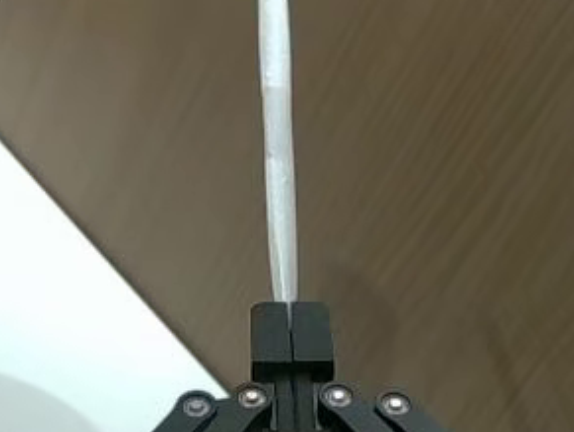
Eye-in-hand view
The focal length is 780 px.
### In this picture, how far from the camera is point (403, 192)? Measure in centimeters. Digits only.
43.8

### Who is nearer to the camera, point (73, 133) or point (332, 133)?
point (332, 133)

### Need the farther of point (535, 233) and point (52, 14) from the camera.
point (52, 14)

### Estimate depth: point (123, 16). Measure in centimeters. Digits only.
55.3

